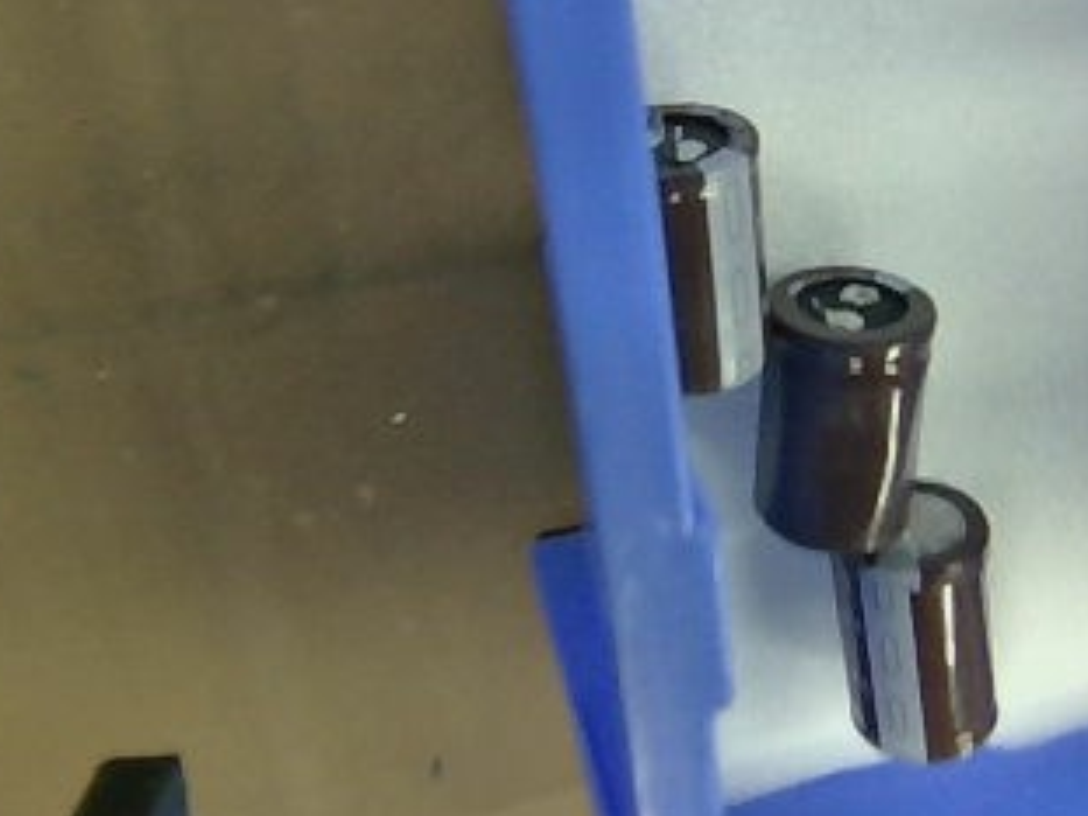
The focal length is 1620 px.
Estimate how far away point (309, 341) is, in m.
0.320
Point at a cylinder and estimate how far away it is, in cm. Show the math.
Pixel: (704, 148)
Edges: (703, 108), (715, 391)
Size in pixels = √((715 - 703)² + (391 - 108)²) = 283 px
Real size ≈ 5.0 cm
Depth = focal length × real size / size in pixels = 1620 × 5.0 / 283 = 28.6 cm
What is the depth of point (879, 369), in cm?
28.9
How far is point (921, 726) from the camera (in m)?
0.332
